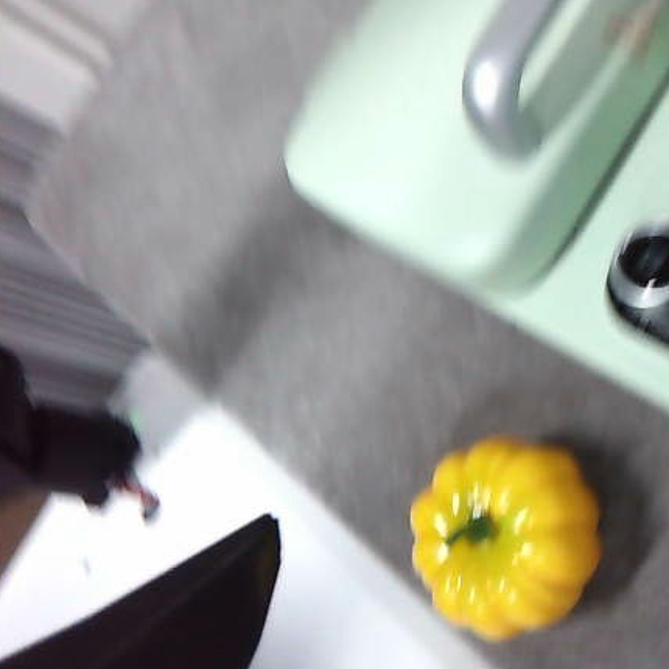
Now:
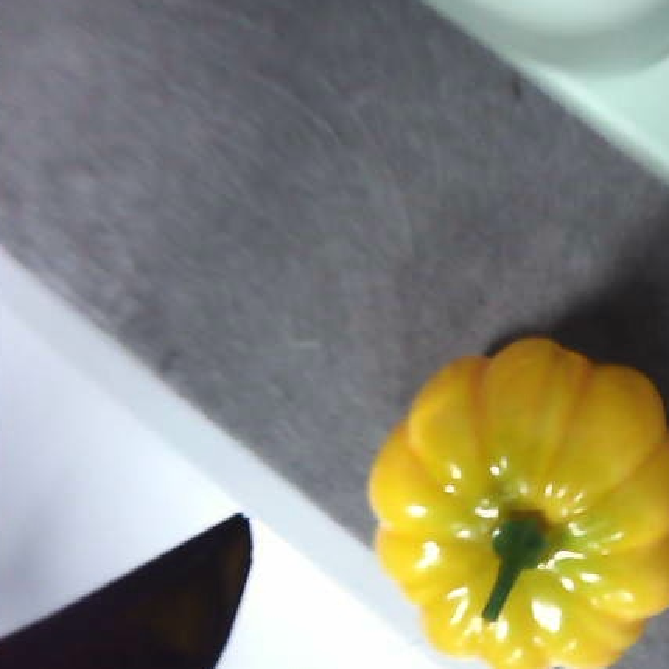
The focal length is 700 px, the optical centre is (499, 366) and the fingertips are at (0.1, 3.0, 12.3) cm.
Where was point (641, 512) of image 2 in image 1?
[543, 508]
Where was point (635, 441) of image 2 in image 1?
[540, 472]
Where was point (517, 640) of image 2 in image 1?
[481, 599]
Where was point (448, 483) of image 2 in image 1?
[449, 505]
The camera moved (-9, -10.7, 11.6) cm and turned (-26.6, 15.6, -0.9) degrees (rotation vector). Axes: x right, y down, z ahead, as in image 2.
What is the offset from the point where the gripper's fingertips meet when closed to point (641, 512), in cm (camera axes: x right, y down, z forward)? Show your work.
Same point in image 1: (543, 508)
Lens distortion: small
With the camera's turn undone = (543, 508) rotated by (26.6, -15.6, 0.9) degrees = (346, 173)
Disparity in y = 173 - 512 = -339 px
Pixels from centre = 173 - 366 = -193 px
Depth = (focal length · move down - pixels from centre · move ahead) / disparity = (700 · (-10.7) - (-193) · 11.6) / (-339) = (-7490 - (-2238.8)) / (-339) = -5251.2 / (-339) = 15.5 cm
Right of the camera = (x - centre x) · depth / focal length = (641 - 499) · 15.5 / 700 = 3.1 cm
Down from the camera = (y - centre y) · depth / focal length = (512 - 366) · 15.5 / 700 = 3.2 cm
From the fingertips = (right, down, depth) - fingertips = (3.1, 3.2, 15.5) - (0.1, 3.0, 12.3) = (3.0, 0.2, 3.2) cm
Would the fingertips close on that exact spot? no
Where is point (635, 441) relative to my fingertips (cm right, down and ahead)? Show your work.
Same point in image 1: (540, 472)
Lens distortion: small
With the camera's turn undone = (540, 472) rotated by (26.6, -15.6, 0.9) degrees = (342, 134)
Disparity in y = 134 - 441 = -307 px
Pixels from centre = 134 - 366 = -232 px
Depth = (focal length · move down - pixels from centre · move ahead) / disparity = (700 · (-10.7) - (-232) · 11.6) / (-307) = (-7490 - (-2691.2)) / (-307) = -4798.8 / (-307) = 15.6 cm
Right of the camera = (x - centre x) · depth / focal length = (635 - 499) · 15.6 / 700 = 3.0 cm
Down from the camera = (y - centre y) · depth / focal length = (441 - 366) · 15.6 / 700 = 1.7 cm
From the fingertips = (right, down, depth) - fingertips = (3.0, 1.7, 15.6) - (0.1, 3.0, 12.3) = (2.9, -1.3, 3.3) cm
Would the fingertips close on that exact spot? no
